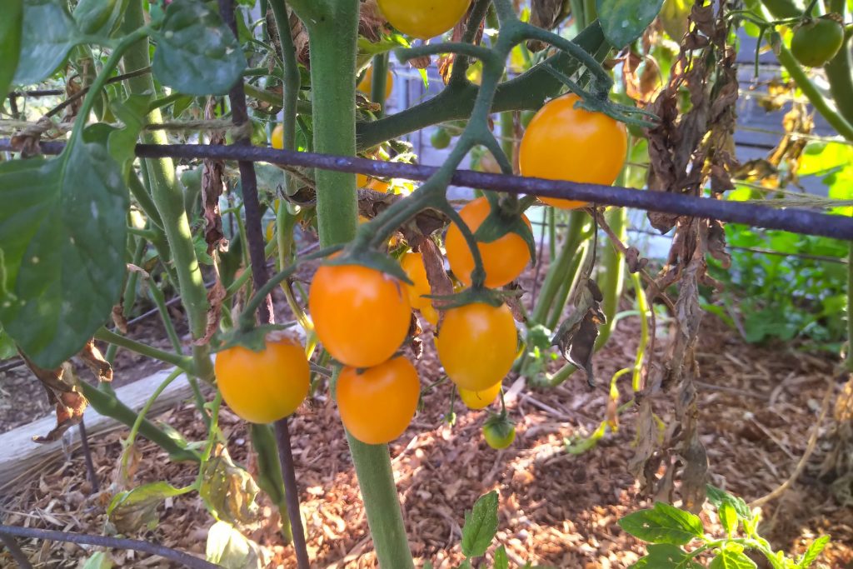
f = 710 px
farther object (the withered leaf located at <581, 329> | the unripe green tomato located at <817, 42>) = unripe green tomato
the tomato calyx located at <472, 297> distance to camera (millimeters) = 172
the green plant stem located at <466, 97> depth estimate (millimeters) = 212
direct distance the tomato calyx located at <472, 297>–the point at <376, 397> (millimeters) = 34
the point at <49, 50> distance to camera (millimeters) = 169
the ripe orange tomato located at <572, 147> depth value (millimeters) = 171
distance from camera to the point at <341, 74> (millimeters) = 193
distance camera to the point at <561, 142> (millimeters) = 172
